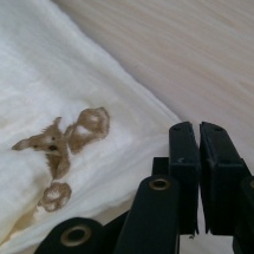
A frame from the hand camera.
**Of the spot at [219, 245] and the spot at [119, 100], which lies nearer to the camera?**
spot at [219, 245]

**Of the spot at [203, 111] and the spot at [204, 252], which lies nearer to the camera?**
spot at [204, 252]

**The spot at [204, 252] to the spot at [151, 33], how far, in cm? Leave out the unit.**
18.3

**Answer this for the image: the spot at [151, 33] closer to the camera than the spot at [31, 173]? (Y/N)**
N

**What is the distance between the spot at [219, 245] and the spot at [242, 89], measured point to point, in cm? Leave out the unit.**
12.0

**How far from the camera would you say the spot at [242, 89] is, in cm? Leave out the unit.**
19.8

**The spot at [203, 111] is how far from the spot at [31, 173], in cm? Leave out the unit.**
12.8

